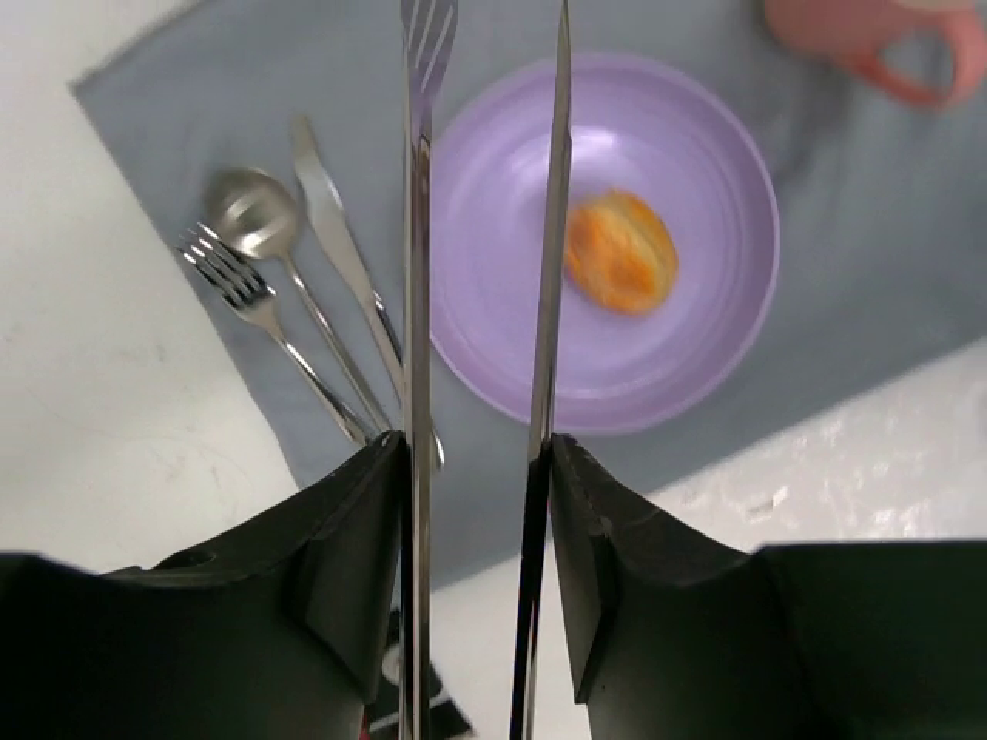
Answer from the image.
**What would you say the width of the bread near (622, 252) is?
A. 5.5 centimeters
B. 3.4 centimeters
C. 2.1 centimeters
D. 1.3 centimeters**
A.

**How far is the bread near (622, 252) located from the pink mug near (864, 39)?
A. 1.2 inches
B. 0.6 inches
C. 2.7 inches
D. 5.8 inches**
D.

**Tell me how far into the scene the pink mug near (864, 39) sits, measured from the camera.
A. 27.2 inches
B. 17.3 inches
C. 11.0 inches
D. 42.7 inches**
C.

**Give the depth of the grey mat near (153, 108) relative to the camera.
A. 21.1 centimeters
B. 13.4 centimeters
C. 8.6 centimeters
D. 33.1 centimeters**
D.

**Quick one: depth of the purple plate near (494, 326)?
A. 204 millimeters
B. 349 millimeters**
B.

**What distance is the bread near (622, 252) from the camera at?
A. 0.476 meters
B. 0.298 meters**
B.

